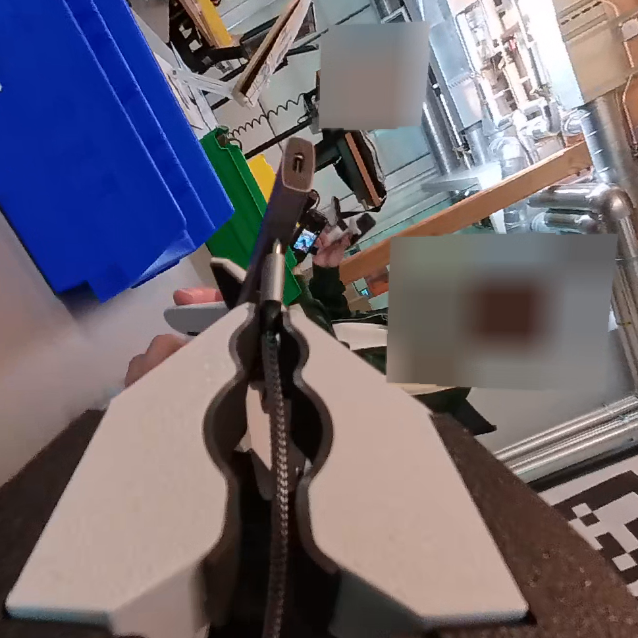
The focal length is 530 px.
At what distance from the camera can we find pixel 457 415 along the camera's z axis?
1296mm

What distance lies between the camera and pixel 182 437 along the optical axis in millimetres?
87

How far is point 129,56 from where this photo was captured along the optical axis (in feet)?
1.59

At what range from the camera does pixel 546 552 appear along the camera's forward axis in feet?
0.24

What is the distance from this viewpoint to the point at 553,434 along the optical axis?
13.279 feet

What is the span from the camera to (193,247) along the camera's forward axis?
0.51 m

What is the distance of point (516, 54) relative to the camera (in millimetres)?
5386

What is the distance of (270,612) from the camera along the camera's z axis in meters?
0.13

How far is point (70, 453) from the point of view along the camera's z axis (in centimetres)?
8.2
